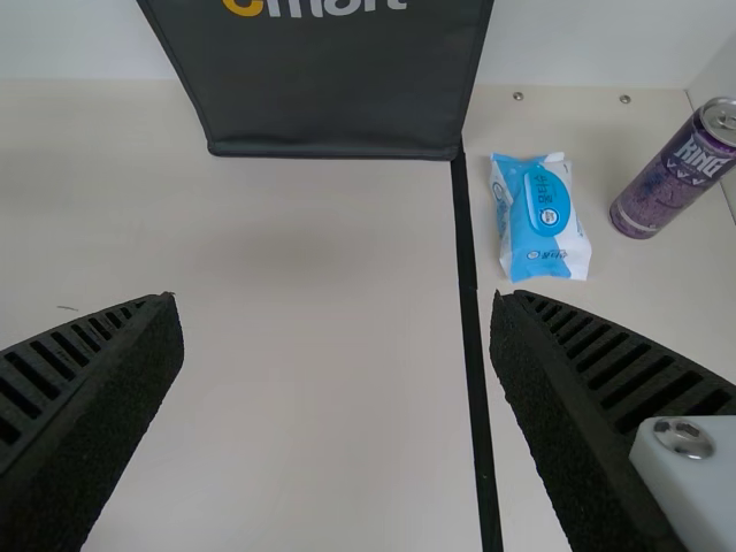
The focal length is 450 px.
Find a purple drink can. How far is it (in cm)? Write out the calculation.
Pixel: (698, 155)
Endpoints: (662, 150), (704, 191)
Size in pixels = √((704 − 662)² + (191 − 150)²) = 59 px
Actual size ≈ 5.3 cm
Distance = focal length × actual size / size in pixels = 450 × 5.3 / 59 = 40.4 cm
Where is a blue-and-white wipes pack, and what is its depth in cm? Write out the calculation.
Pixel: (545, 242)
Endpoints: (533, 158), (548, 275)
Size in pixels = √((548 − 533)² + (275 − 158)²) = 118 px
Actual size ≈ 12.6 cm
Distance = focal length × actual size / size in pixels = 450 × 12.6 / 118 = 48.1 cm
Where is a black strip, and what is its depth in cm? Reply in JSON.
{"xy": [461, 198], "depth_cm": 51.6}
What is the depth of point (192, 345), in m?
0.44
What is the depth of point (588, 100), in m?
0.58
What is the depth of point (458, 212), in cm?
50.8
